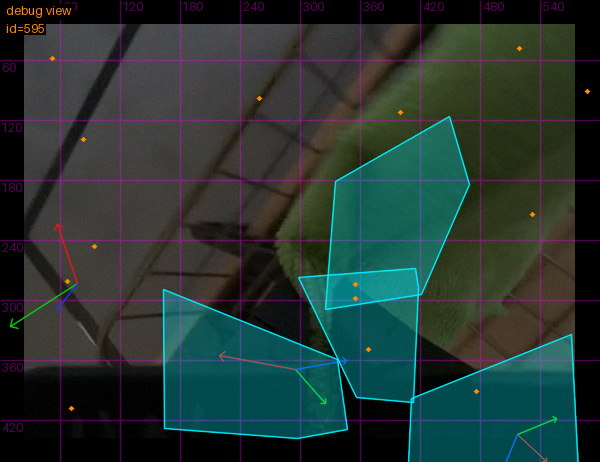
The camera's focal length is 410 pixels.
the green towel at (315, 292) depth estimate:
8.4 centimeters
